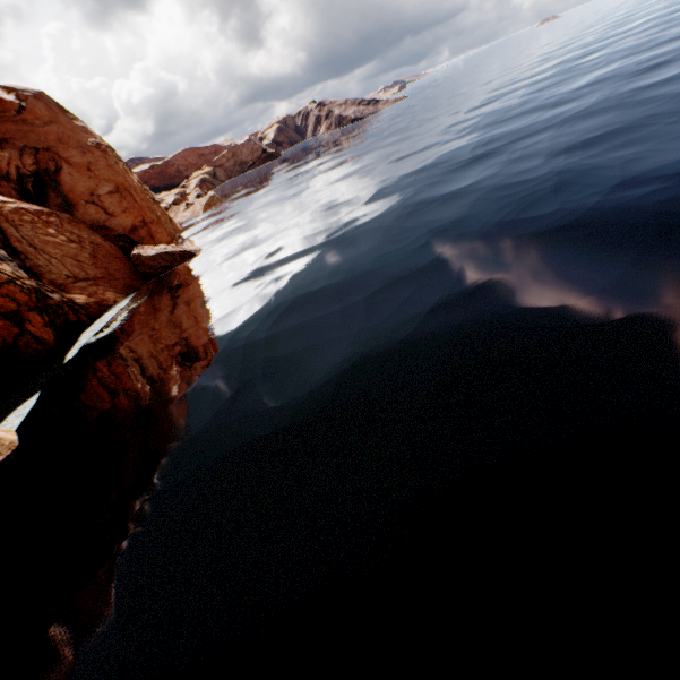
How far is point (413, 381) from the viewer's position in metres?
10.2

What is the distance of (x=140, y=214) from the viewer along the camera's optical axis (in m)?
39.9

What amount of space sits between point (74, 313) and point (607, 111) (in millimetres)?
40688

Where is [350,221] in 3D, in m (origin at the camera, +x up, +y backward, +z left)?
(8.45, -25.60, -0.73)

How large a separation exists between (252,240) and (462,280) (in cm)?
2246

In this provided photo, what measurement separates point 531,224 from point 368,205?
14387 millimetres

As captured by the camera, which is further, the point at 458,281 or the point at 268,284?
the point at 268,284

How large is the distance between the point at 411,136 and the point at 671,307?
47087mm

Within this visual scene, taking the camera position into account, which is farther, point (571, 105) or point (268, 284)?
point (571, 105)

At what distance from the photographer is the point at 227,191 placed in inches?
2972

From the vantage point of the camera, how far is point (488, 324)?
1117 cm

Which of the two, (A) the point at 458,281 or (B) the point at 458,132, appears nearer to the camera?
(A) the point at 458,281

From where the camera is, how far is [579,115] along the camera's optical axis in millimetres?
26767

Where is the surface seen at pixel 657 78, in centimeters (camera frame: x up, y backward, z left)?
(2000, -2752, -2432)

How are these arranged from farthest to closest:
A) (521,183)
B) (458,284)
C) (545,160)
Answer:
1. (545,160)
2. (521,183)
3. (458,284)

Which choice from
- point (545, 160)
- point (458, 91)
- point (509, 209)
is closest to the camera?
point (509, 209)

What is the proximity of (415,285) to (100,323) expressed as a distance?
24107mm

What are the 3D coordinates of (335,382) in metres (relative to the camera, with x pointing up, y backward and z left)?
(-1.35, -11.42, 0.14)

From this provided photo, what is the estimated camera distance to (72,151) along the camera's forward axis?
36650mm

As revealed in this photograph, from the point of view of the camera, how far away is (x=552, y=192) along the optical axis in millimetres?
17330

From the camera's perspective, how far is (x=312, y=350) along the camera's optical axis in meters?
13.6

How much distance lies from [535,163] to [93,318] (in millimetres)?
32146

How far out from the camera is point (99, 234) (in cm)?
3292
